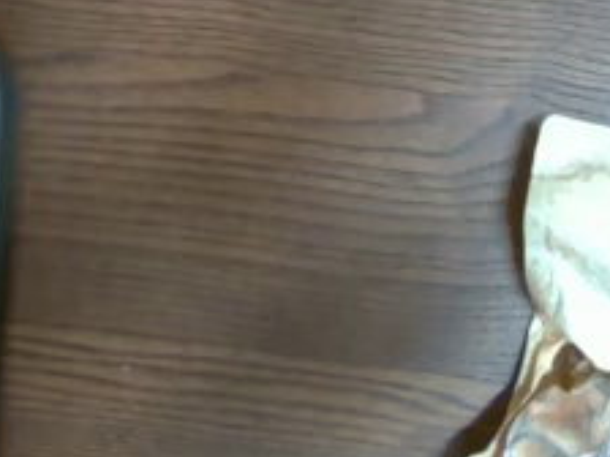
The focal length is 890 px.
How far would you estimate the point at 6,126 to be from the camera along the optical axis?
0.409 meters

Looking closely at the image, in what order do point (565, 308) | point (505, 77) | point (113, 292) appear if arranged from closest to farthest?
point (565, 308)
point (505, 77)
point (113, 292)

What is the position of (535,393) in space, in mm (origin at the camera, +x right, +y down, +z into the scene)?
(100, 72, 374)

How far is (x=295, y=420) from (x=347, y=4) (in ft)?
0.613

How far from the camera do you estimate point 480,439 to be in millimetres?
389

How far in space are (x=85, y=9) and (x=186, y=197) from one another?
0.309 feet

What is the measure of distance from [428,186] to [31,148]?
0.581ft

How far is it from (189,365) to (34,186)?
0.346 ft

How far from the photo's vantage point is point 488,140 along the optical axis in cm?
38.7

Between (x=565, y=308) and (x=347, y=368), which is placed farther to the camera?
(x=347, y=368)

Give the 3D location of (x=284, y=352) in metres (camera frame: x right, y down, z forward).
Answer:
(-0.008, 0.055, 0.401)

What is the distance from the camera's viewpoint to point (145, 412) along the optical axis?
0.411 m

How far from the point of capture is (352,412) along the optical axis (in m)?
0.397

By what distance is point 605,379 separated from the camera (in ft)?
1.176

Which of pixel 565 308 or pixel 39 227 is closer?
pixel 565 308

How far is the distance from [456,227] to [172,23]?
155 mm

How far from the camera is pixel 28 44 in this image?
416 millimetres

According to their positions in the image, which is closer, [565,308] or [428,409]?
[565,308]

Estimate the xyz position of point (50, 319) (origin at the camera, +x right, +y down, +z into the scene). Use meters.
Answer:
(-0.111, 0.041, 0.417)

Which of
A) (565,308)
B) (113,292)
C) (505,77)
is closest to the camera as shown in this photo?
(565,308)

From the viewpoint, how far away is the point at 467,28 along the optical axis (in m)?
0.387

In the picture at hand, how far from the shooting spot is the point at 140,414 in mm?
411

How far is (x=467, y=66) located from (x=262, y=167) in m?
0.101
